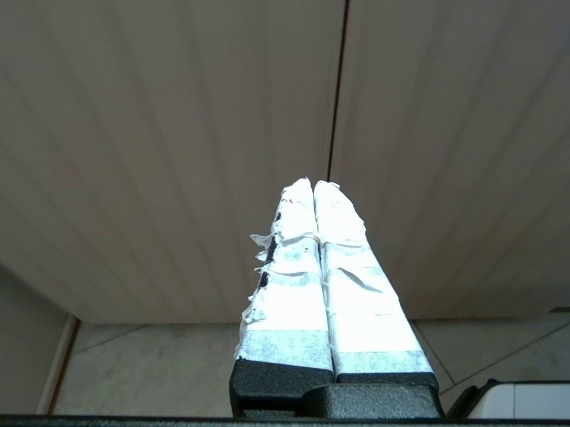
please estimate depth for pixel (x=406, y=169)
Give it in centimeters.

Close to 35.9 cm.

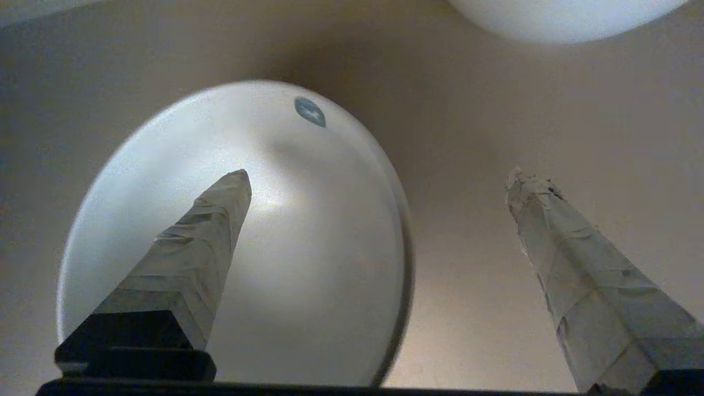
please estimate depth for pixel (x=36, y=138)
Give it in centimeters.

Close to 23.5 cm.

